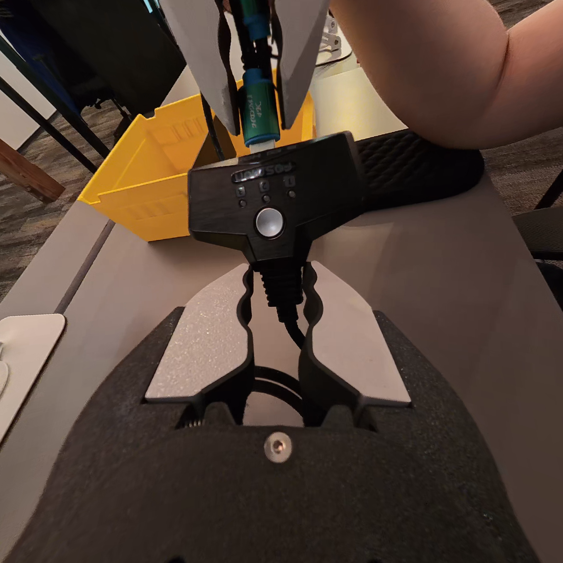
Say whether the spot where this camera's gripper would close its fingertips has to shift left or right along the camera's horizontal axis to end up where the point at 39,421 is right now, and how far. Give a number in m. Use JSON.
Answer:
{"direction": "left", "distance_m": 0.276}

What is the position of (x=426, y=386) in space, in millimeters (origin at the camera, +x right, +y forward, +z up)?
(41, 66, -29)

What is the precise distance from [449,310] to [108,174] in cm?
45.8

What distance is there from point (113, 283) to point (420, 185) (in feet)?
1.428

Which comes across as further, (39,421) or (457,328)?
(39,421)

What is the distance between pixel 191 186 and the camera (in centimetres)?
12.7

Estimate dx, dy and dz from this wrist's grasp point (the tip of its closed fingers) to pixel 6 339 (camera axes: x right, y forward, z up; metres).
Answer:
(-0.413, 0.212, -0.095)

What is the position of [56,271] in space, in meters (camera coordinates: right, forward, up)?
(-0.399, 0.419, 0.018)

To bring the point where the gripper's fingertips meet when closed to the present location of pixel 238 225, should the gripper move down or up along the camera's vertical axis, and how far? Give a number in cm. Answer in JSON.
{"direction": "up", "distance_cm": 2.0}

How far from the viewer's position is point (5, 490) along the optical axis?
240mm

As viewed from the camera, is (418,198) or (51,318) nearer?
(418,198)

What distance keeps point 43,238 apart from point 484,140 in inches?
113.90

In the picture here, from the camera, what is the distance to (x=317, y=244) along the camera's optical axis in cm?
29.0

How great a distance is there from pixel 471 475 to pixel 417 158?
332 millimetres

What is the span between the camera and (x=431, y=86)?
0.226 m

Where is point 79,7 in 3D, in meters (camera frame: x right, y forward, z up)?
(-0.776, 0.906, 1.051)

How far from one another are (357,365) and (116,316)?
13.87 inches

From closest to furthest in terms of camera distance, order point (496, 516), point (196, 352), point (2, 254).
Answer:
1. point (496, 516)
2. point (196, 352)
3. point (2, 254)

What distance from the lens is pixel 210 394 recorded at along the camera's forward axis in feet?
0.209

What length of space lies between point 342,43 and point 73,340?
35.81 inches

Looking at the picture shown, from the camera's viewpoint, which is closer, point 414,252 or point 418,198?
point 414,252

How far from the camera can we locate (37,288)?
1.335 ft

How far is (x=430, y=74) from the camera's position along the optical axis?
0.219 m

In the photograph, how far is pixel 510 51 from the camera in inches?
8.54

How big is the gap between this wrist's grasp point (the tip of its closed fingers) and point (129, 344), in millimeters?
253

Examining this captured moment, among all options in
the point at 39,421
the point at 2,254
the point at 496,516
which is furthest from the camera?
the point at 2,254

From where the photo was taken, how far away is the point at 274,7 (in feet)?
0.328
